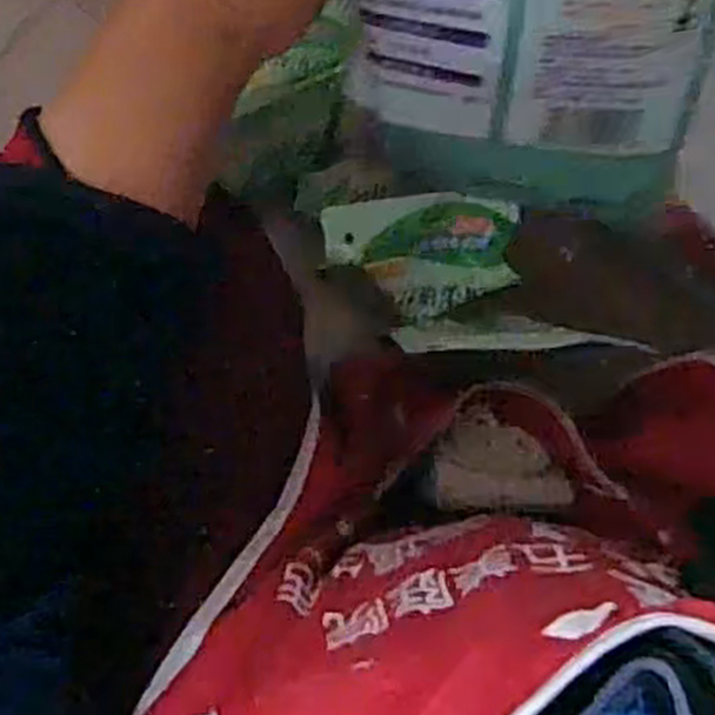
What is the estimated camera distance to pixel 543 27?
283mm

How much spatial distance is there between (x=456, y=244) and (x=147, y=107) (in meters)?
0.41

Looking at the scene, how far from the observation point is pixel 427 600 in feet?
1.18

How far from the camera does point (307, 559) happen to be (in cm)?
41.6

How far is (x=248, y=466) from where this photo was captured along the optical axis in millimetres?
423

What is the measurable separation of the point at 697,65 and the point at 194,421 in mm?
243

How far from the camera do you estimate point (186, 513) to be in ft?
1.31

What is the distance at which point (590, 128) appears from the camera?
1.034 ft

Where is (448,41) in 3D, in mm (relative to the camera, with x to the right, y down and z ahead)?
(31, -106, 297)

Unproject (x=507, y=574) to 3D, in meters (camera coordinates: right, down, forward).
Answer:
(0.053, 0.075, 0.362)

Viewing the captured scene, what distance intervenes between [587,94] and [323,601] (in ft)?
0.71

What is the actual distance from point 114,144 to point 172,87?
26 mm

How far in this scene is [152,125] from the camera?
277 millimetres

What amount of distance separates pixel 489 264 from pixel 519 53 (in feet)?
1.26

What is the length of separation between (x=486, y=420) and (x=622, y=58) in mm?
300

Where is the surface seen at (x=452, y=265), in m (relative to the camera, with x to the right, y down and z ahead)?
(0.067, -0.068, 0.662)

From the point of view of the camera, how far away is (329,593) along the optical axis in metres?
0.39

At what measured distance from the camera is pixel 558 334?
671 millimetres
